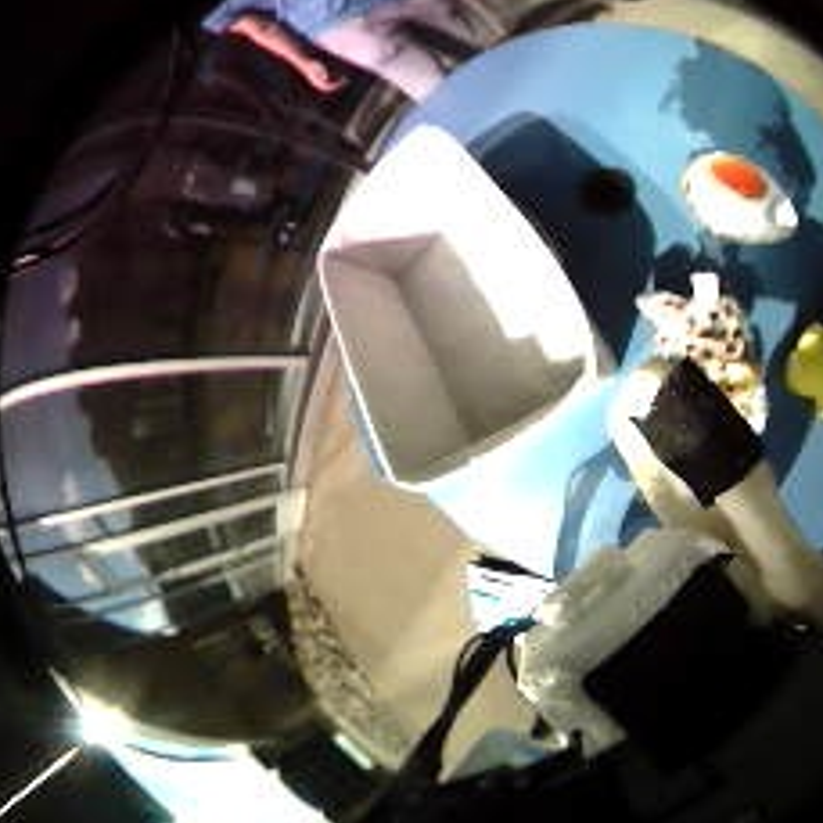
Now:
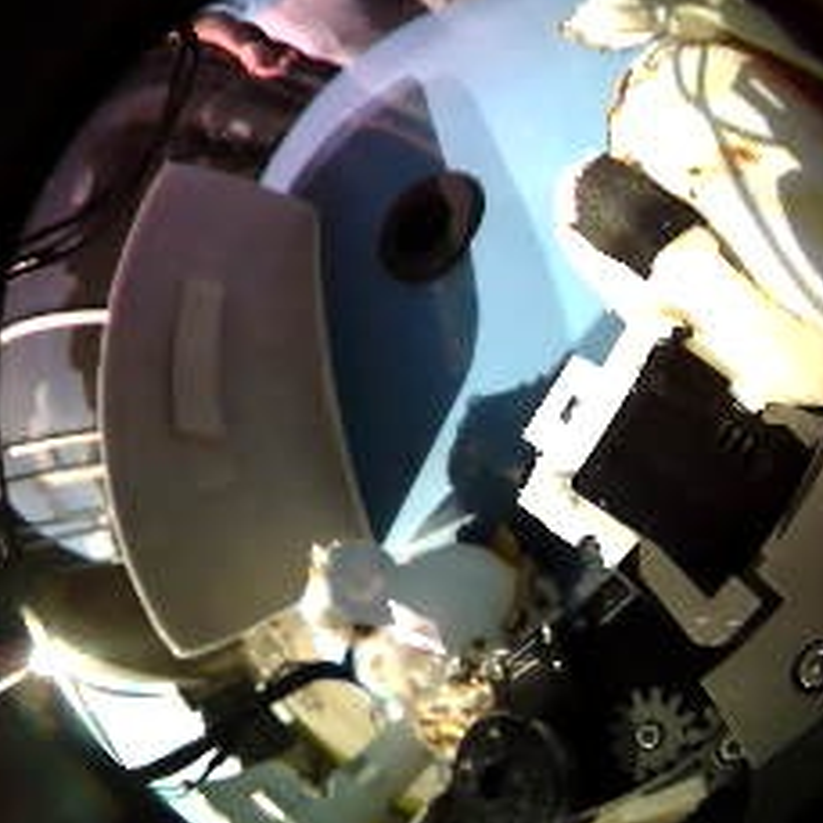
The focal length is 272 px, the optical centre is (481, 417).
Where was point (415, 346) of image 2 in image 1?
[621, 240]
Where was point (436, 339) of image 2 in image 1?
[633, 234]
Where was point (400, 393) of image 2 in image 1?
[620, 262]
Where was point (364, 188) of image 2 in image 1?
[542, 175]
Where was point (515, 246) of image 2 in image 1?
[655, 195]
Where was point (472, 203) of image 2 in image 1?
[629, 180]
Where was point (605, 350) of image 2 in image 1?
[703, 224]
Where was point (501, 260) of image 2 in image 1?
[651, 201]
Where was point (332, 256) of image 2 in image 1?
[532, 212]
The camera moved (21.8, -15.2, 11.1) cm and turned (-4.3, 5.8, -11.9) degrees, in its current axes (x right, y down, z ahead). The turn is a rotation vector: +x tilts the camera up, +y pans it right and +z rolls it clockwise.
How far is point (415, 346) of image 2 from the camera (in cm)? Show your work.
Same point in image 1: (621, 240)
Lens distortion: too large to triangulate
Depth ≈ 15.2 cm
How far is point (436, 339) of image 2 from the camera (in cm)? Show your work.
Same point in image 1: (633, 234)
Lens distortion: too large to triangulate
Depth ≈ 14.5 cm
